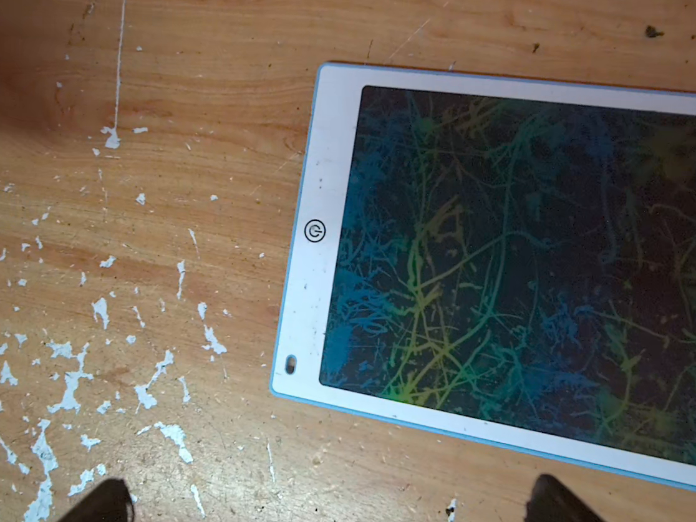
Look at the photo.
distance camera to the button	24.9 centimetres.
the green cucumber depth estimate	Not found.
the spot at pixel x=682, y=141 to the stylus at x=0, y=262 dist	Stylus not found.
